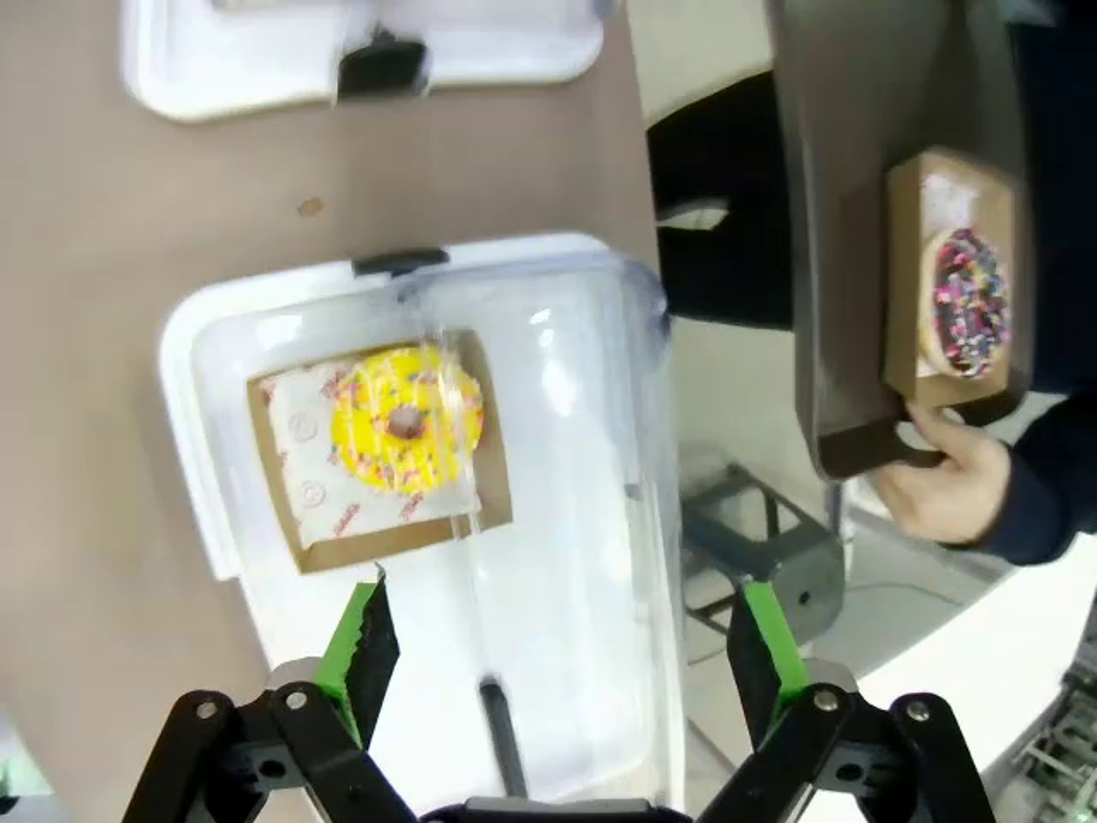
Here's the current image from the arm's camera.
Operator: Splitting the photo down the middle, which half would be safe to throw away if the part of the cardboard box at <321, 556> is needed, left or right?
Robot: right
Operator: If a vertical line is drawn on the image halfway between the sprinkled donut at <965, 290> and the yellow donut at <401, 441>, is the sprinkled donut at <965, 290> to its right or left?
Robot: right
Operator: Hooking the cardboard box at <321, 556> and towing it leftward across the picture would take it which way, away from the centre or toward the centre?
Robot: away from the centre
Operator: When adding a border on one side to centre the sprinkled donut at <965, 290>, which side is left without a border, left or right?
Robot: left
